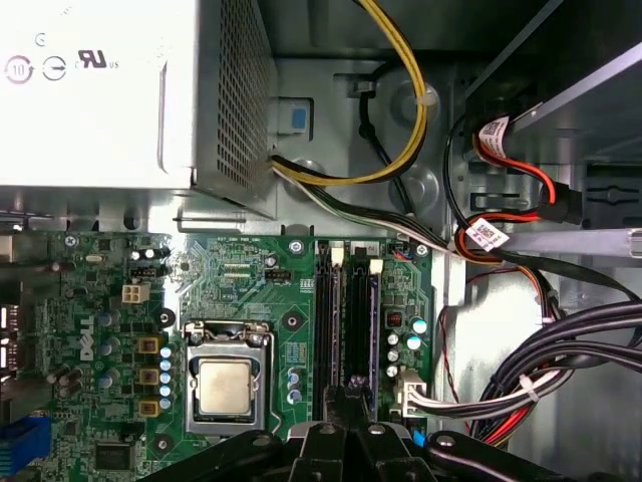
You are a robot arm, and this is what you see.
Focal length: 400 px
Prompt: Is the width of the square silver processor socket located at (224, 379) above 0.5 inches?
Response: yes

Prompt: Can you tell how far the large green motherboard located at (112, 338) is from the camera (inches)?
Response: Roughly 9.2 inches.

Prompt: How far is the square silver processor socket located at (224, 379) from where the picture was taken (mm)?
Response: 227 millimetres from the camera.

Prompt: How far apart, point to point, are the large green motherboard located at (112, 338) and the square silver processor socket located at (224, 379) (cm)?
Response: I'd say 7.1 centimetres.

